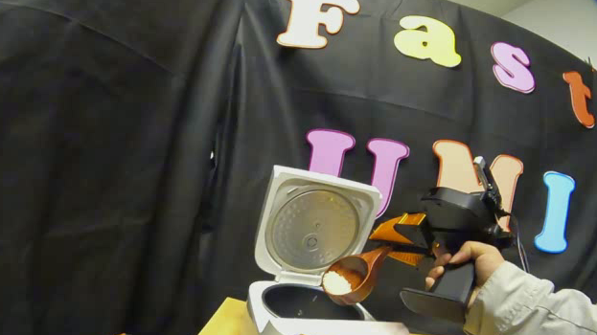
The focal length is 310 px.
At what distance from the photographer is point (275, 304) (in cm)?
58.0

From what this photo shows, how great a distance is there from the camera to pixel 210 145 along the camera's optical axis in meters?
0.829

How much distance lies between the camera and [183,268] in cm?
77.0

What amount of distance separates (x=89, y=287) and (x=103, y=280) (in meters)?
0.041

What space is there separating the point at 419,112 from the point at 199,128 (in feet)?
2.135

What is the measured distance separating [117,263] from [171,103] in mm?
413

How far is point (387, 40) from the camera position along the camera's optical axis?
93.5 centimetres

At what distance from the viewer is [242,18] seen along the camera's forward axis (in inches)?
38.80

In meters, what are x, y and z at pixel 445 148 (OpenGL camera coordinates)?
(0.440, 0.075, -0.839)

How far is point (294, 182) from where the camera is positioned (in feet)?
1.847

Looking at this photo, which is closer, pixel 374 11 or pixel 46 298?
pixel 46 298

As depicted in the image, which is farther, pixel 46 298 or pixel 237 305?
pixel 237 305

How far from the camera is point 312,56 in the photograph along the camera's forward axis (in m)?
0.977

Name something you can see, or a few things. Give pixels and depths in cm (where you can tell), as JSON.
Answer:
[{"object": "wooden spoon", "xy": [350, 276], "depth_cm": 37.8}, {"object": "grey sleeve", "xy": [548, 331]}]

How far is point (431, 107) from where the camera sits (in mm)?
882

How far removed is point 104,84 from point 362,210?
54.2 cm

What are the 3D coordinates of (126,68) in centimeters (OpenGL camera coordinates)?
(-28.5, 21.2, -45.6)
